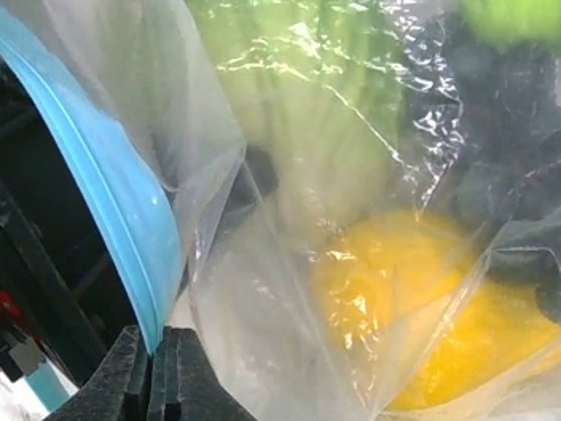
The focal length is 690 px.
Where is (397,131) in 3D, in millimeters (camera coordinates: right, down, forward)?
(39, -27, 245)

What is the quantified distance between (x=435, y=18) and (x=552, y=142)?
5.6 cm

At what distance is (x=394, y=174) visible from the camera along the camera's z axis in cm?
24.4

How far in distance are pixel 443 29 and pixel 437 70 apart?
1.3 centimetres

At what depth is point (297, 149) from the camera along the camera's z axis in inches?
9.92

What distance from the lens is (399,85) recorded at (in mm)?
246

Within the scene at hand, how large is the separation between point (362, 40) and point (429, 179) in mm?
56

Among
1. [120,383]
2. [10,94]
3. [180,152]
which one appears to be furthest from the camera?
[180,152]

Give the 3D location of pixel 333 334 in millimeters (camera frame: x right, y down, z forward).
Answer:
(17, 42, 238)

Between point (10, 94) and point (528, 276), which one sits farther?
point (528, 276)

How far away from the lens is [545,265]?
0.225m

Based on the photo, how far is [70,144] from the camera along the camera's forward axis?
13.3 centimetres

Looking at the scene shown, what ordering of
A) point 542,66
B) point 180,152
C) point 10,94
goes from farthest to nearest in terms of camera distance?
1. point 542,66
2. point 180,152
3. point 10,94

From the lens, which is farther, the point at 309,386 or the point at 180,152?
the point at 309,386

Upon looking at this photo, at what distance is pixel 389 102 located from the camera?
0.247 metres

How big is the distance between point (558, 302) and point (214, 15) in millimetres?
155

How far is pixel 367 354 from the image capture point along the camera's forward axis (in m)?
0.235

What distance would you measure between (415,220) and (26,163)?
13.6 cm

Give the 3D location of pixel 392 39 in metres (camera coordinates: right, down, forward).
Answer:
(0.038, -0.059, 0.252)

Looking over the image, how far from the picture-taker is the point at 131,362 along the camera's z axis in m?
0.115

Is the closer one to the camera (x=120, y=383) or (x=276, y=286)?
(x=120, y=383)

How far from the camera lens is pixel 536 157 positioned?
0.229 metres
